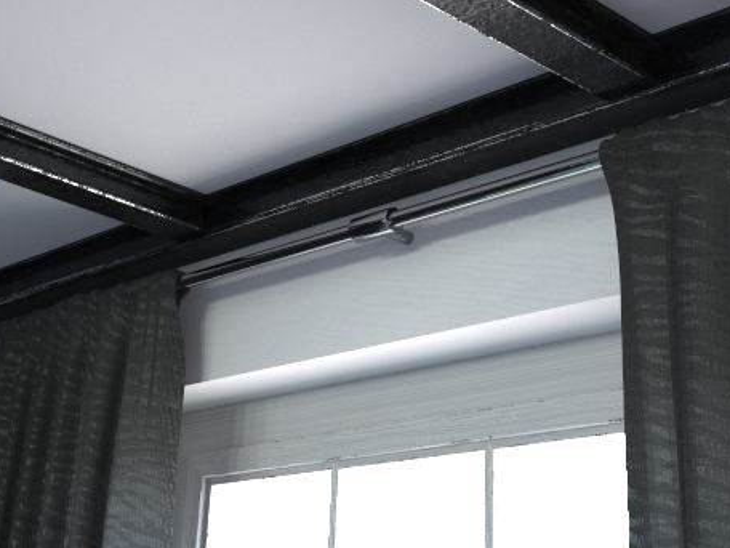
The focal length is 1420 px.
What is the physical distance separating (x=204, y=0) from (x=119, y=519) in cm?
92

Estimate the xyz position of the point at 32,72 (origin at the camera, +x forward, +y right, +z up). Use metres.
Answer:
(1.98, -0.47, 0.29)

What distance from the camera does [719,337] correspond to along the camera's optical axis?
1603 mm

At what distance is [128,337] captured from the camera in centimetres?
245

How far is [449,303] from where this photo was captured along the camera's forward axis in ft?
6.74

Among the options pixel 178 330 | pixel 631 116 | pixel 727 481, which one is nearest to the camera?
pixel 727 481

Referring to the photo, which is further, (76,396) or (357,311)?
(76,396)

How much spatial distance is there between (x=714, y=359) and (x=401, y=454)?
2.40 feet

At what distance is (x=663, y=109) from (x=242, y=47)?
0.55 metres

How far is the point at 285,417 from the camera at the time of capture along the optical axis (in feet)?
7.99

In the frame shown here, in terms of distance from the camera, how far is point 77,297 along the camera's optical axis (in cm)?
258

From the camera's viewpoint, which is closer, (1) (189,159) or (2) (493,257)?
(2) (493,257)

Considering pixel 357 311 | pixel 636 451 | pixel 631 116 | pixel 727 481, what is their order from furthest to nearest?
1. pixel 357 311
2. pixel 631 116
3. pixel 636 451
4. pixel 727 481

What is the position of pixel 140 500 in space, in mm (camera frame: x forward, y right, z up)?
(2292, -360, -360)

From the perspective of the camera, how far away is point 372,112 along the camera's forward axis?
2065 millimetres

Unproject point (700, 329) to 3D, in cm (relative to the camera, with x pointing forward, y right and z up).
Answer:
(161, 36, -6)

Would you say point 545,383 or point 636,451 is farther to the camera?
point 545,383

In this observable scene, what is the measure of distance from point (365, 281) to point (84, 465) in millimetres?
591

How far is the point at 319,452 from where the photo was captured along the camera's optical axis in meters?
2.34

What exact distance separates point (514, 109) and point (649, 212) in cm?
32

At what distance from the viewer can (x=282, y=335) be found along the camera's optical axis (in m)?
2.30

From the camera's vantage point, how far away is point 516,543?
6.73 ft

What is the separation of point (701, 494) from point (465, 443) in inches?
24.3
